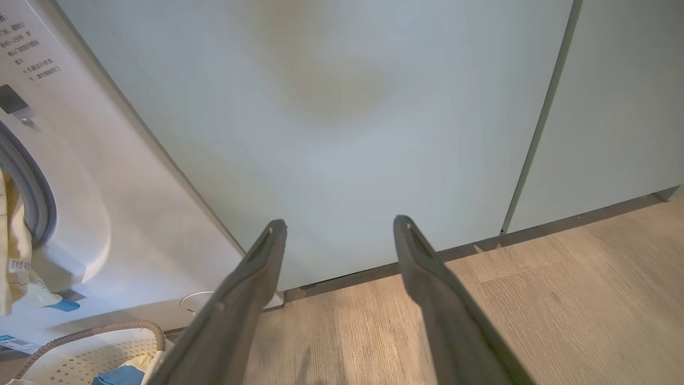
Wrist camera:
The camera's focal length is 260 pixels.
the spot at pixel 259,196 depth value = 32.0 centimeters
lens-to-spot at pixel 195,304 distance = 46.6 centimeters
the spot at pixel 96,159 z-depth = 25.4 centimeters
the pale green cabinet panels at 347,107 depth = 26.4 centimeters
real distance the spot at pixel 259,196 to the pale green cabinet panels at 347,107 = 15.0 centimeters
viewer distance to the spot at pixel 71,73 = 20.2 centimeters
the spot at pixel 96,159 → the spot at pixel 521,302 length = 64.8 centimeters
